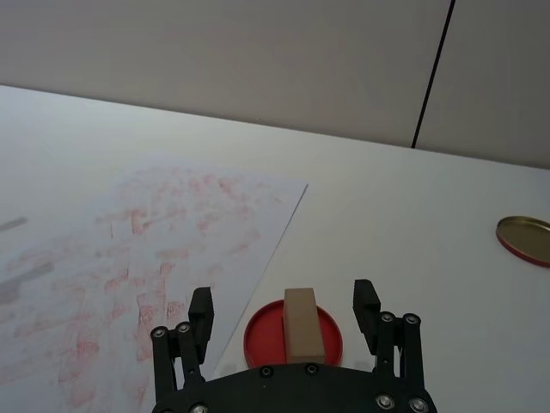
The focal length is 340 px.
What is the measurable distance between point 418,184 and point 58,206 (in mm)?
375

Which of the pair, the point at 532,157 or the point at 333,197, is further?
the point at 532,157

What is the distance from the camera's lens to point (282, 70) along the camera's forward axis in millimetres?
468

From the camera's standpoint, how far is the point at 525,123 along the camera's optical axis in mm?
420

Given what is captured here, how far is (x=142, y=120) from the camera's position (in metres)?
0.507

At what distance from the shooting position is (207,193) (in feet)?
1.150

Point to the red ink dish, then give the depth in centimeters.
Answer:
(259,336), 21.3 centimeters

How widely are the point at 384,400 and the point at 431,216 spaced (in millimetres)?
265

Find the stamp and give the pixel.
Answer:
(303, 326)

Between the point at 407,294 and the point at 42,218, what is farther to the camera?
the point at 42,218

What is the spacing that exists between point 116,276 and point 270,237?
12.6 cm

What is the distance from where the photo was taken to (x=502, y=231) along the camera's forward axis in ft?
1.009

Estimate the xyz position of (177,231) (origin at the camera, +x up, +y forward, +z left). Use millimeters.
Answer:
(-22, 302, 89)

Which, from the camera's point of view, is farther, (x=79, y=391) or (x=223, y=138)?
(x=223, y=138)

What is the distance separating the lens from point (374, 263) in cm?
27.5

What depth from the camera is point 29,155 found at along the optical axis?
1.342ft

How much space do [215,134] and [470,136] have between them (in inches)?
13.62

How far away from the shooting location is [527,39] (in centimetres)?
37.0

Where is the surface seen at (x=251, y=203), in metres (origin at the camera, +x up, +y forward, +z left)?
(0.003, 0.338, 0.025)
